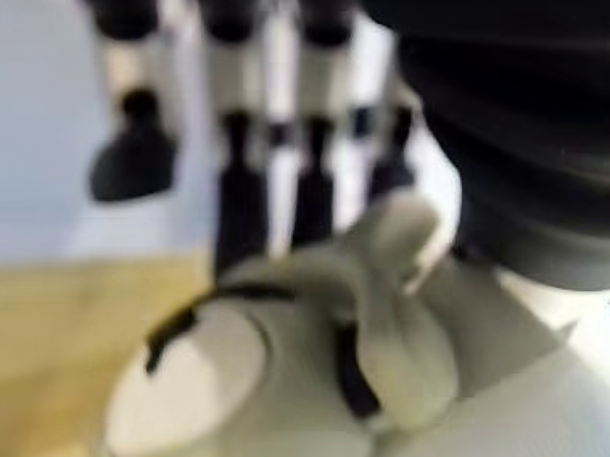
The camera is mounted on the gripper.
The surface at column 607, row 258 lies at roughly 0.101 m from the camera.
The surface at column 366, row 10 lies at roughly 0.081 m from the camera.
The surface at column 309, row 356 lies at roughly 0.120 m from the camera.
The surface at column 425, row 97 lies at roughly 0.089 m from the camera.
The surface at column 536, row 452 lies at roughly 0.093 m from the camera.
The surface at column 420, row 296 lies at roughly 0.138 m from the camera.
